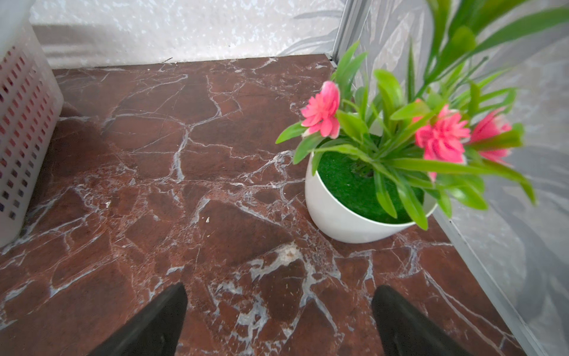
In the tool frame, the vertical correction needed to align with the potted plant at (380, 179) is 3.2cm up.
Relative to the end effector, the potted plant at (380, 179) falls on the right.
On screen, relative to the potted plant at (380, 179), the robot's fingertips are lower.
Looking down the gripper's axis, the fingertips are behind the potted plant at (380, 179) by 4.9cm.
